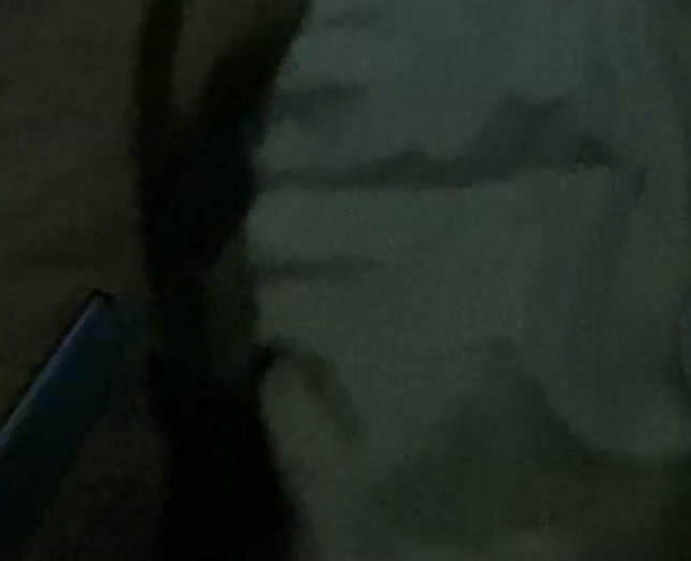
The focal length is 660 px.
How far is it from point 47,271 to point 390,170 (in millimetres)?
89

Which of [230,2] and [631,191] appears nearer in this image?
[631,191]

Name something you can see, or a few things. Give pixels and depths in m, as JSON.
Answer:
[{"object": "teal T-shirt", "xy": [620, 80], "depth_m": 0.136}]

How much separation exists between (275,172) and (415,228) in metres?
0.04

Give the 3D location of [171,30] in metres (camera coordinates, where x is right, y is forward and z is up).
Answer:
(-0.049, 0.171, 0.067)

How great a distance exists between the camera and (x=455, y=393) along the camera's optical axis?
13.0 cm

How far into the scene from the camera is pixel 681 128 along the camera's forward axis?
0.13 m

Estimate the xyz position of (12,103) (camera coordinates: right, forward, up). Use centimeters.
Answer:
(-9.8, 17.2, 4.6)

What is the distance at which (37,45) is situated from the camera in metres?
0.18

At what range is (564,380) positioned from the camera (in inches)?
4.92

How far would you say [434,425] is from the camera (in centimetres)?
12.9

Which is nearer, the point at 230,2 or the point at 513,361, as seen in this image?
the point at 513,361

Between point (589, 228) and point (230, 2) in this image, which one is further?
point (230, 2)

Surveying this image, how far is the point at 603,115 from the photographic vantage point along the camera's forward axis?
0.14 metres

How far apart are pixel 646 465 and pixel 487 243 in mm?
57

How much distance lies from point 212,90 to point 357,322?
0.236 feet

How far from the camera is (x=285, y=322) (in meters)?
0.14

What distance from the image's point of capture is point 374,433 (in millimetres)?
132
